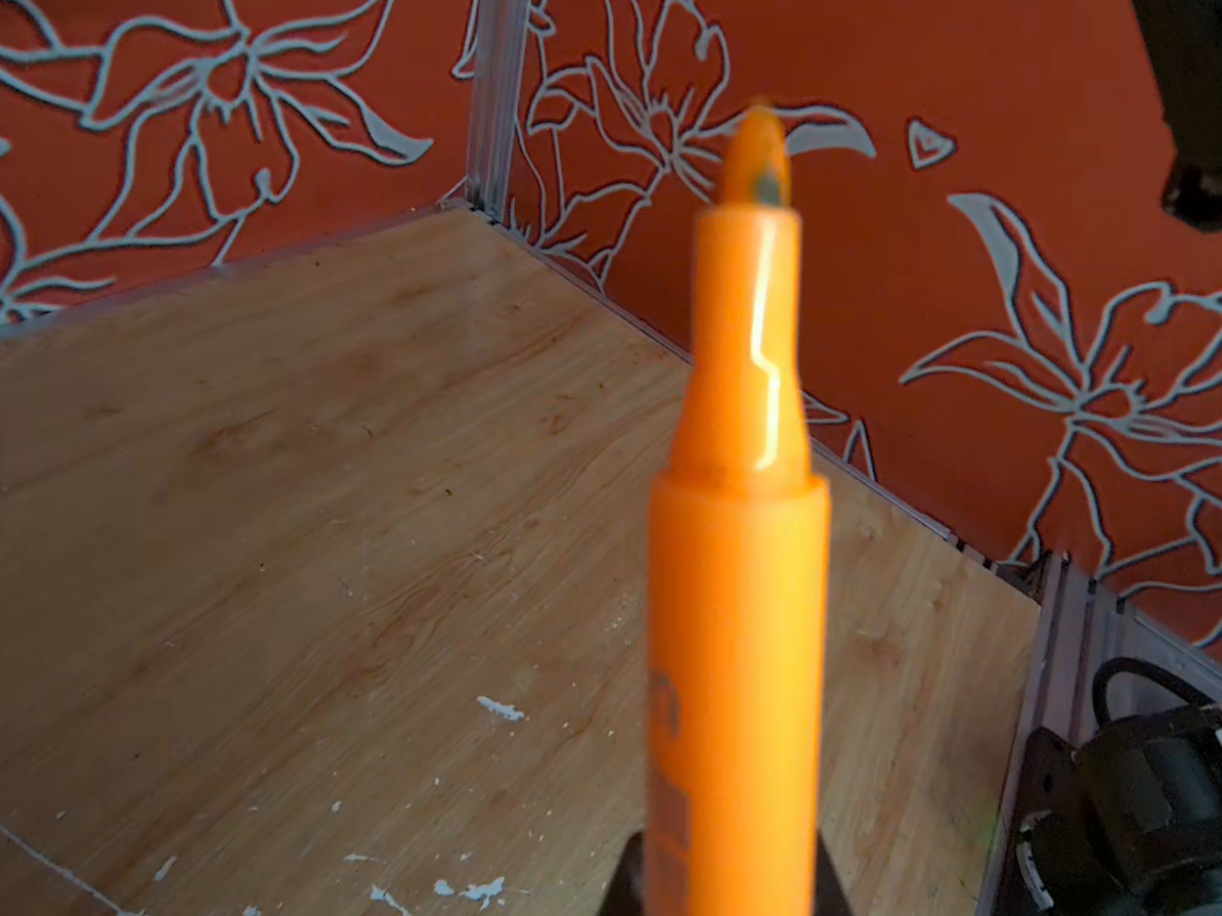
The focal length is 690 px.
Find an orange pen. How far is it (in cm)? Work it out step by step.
Location: (736, 493)
Endpoints: (649, 606), (824, 609)
Span in the image = sqrt((824 - 649)^2 + (609 - 606)^2) = 175 px
True span ≈ 1.5 cm
Depth = focal length * true span / span in the image = 690 * 1.5 / 175 = 5.9 cm
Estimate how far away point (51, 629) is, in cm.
35.6
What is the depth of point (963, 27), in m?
0.530
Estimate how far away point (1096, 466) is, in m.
0.632
